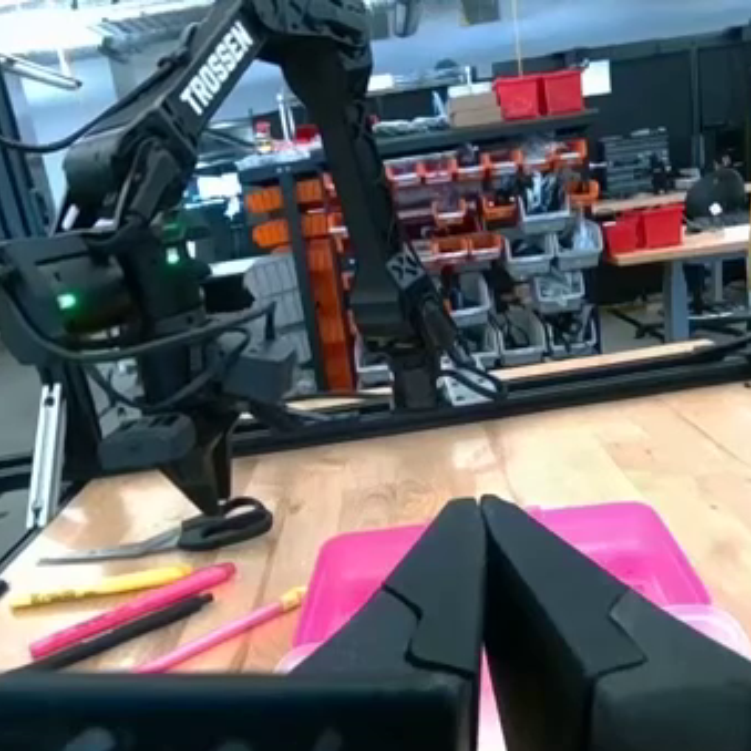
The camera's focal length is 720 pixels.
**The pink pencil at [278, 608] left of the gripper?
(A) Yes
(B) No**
A

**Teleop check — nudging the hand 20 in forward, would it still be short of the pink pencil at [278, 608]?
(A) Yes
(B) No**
B

